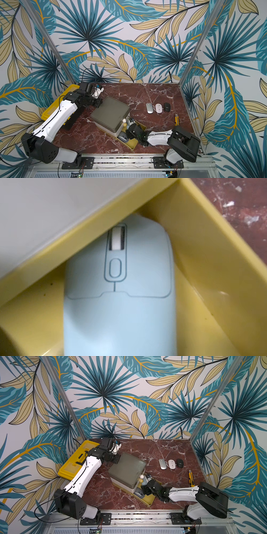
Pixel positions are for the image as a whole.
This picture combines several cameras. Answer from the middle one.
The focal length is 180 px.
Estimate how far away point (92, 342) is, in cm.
7.8
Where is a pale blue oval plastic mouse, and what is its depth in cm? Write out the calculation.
Location: (119, 328)
Edges: (63, 326), (175, 323)
Span in the image = √((175 - 63)² + (326 - 323)²) = 112 px
Real span ≈ 5.2 cm
Distance from the camera = focal length · real span / span in the image = 180 · 5.2 / 112 = 8.4 cm
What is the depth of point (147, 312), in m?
0.080
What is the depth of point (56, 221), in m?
0.053
